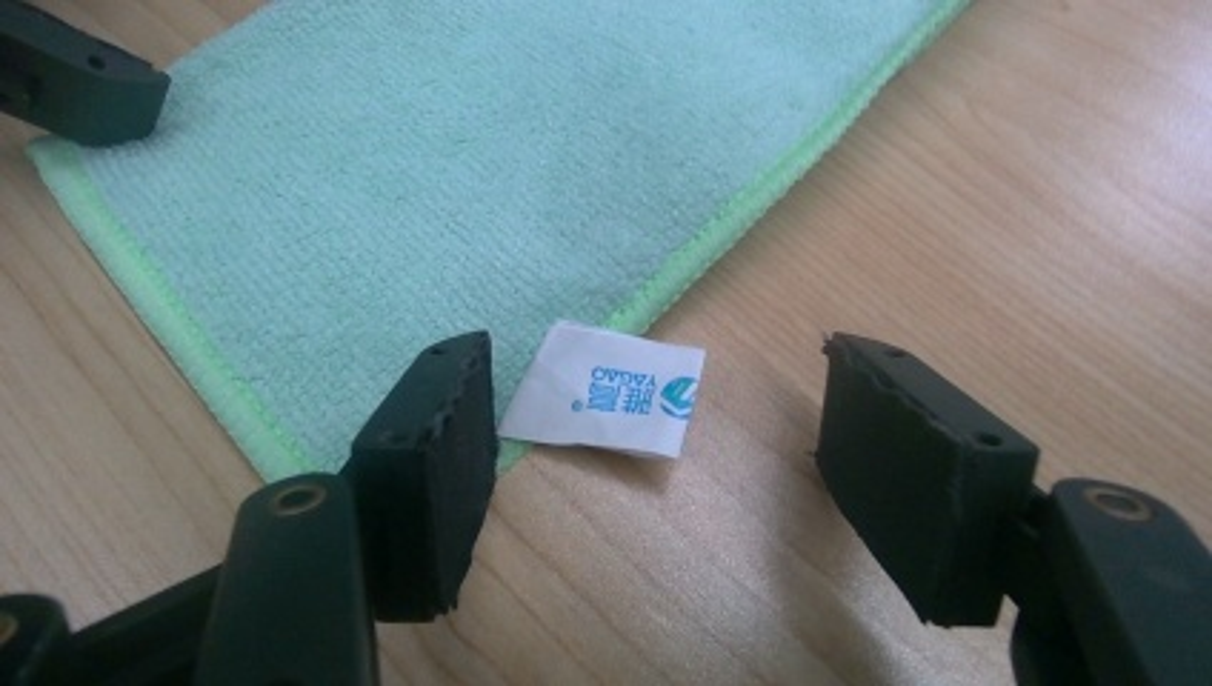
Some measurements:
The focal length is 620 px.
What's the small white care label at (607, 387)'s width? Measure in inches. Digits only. 1
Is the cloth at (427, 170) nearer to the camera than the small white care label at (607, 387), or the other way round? small white care label
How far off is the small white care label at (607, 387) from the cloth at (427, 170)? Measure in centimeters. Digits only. 6
